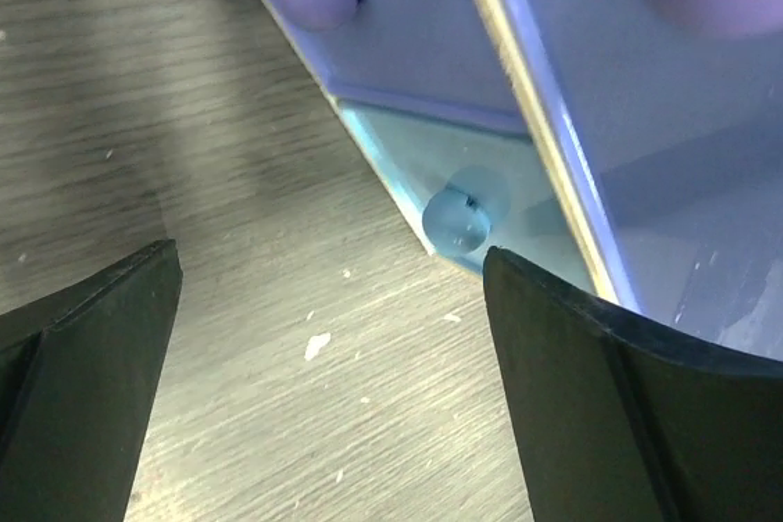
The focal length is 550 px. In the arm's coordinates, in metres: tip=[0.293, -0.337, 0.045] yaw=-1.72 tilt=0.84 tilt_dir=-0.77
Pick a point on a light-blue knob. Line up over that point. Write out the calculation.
Light-blue knob: pixel (457, 220)
Going straight down, the gripper lands at: (285, 231)
Error right in the image ~ 0.032 m
Error up in the image ~ 0.010 m
Image right, in the arm's axes = (cos(yaw), sin(yaw)) = (cos(-1.72), sin(-1.72)) = (-0.149, -0.989)
Image up, in the arm's axes = (-sin(yaw), cos(yaw)) = (0.989, -0.149)
Move = error right * image right + error up * image up = 0.032 * (-0.149, -0.989) + 0.010 * (0.989, -0.149) = (0.005, -0.033) m
New position = tip + move = (0.293, -0.337) + (0.005, -0.033) = (0.298, -0.370) m
Length of the move = sqrt(0.005**2 + (-0.033)**2) = 0.033 m
Lined up to begin with (within 0.02 m)? 0.033 >= 0.02, so no
